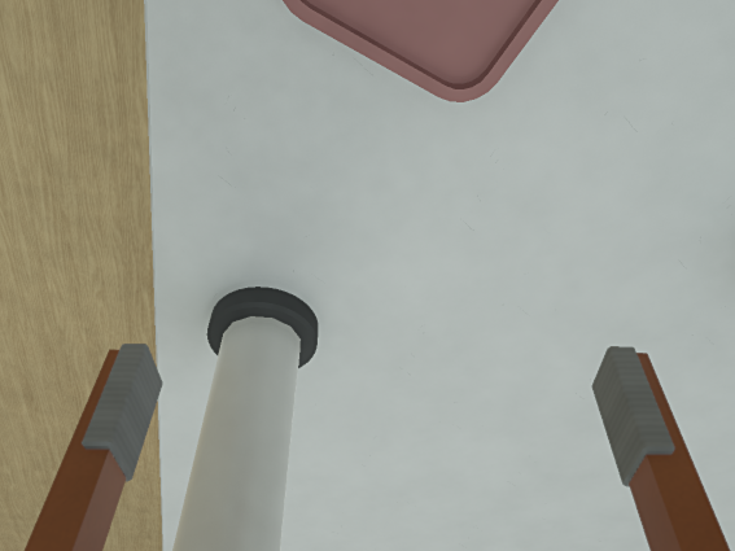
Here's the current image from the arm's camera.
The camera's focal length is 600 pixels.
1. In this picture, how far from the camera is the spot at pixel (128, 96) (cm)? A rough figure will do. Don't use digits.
One hundred four centimetres
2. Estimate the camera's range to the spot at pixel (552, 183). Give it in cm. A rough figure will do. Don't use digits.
Forty-one centimetres
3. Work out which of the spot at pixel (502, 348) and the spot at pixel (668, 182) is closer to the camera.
The spot at pixel (668, 182)
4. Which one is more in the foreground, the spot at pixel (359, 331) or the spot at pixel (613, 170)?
The spot at pixel (613, 170)
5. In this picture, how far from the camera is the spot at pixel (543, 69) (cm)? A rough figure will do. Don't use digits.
Thirty-five centimetres
